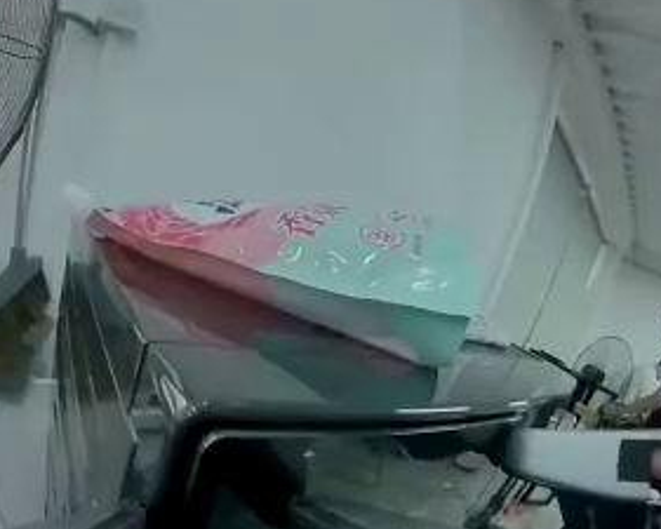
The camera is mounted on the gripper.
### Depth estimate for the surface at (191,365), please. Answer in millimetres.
94 millimetres

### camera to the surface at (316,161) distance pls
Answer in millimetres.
996 millimetres

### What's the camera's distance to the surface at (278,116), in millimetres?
885 millimetres

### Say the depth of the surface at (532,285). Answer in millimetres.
2680 millimetres

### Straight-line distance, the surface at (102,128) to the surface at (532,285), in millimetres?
2861 millimetres

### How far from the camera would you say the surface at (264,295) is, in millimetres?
182 millimetres

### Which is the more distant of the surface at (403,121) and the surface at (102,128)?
The surface at (403,121)

